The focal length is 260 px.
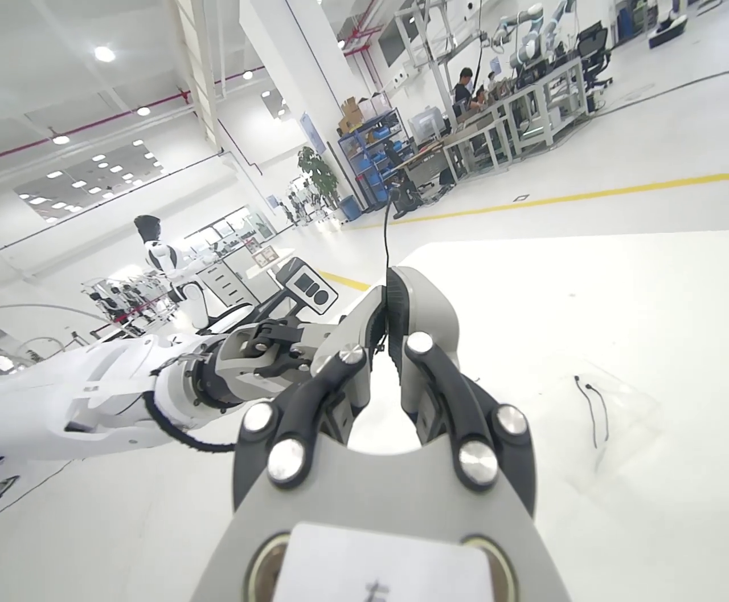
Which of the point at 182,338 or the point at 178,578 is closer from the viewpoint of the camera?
the point at 182,338

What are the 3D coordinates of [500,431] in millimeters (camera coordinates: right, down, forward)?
(29, 38, 64)

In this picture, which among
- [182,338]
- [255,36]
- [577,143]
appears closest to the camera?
[182,338]

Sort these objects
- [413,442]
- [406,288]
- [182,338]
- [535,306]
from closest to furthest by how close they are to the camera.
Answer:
1. [406,288]
2. [182,338]
3. [413,442]
4. [535,306]

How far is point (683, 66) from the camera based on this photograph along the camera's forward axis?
10.678 ft

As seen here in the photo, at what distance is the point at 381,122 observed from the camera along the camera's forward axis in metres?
4.58

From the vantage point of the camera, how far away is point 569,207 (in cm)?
200.0

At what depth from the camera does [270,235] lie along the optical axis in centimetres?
650.3

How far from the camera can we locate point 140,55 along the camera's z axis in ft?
15.42

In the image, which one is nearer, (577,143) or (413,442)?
(413,442)

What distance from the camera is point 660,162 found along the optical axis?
1902mm

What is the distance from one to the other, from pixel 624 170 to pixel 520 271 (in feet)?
7.95

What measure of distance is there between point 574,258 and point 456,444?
52.1 cm

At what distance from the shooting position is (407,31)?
3.81m

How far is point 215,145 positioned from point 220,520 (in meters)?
7.55

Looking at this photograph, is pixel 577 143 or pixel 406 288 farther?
pixel 577 143

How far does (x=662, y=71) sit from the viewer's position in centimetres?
347.7

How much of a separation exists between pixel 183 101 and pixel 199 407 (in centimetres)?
866.5

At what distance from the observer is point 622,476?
21.5 centimetres

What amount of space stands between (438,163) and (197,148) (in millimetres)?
5917

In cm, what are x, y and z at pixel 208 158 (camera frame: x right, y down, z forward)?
(-434.8, -298.9, 618.3)

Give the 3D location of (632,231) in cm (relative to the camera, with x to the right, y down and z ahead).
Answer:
(142.9, -28.8, 147.4)

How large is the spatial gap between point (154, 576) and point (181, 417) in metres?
1.66
